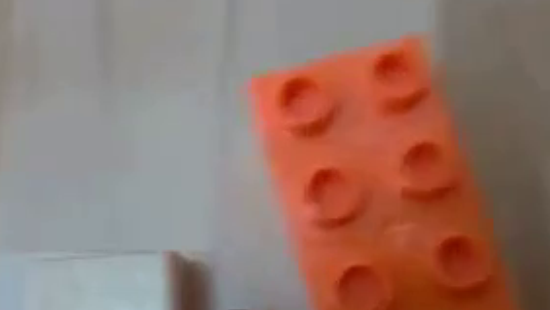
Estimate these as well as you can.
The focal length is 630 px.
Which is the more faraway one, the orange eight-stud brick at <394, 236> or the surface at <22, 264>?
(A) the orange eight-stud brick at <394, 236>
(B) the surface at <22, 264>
B
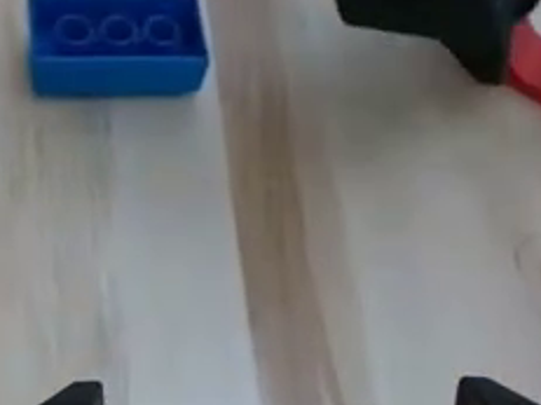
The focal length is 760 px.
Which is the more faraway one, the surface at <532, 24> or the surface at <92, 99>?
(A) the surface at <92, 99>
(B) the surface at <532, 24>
B
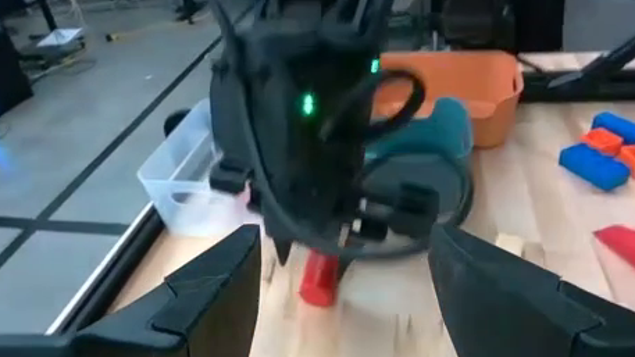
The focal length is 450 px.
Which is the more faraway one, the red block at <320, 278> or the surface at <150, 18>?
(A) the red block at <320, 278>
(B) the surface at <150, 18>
B
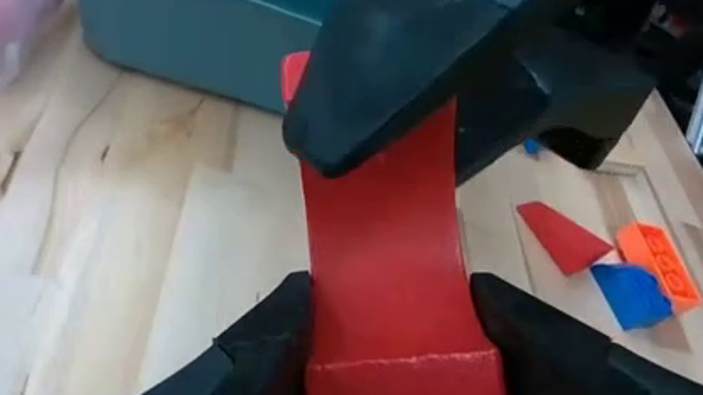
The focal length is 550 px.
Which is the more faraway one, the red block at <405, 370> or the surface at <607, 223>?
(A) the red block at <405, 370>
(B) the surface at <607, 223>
B
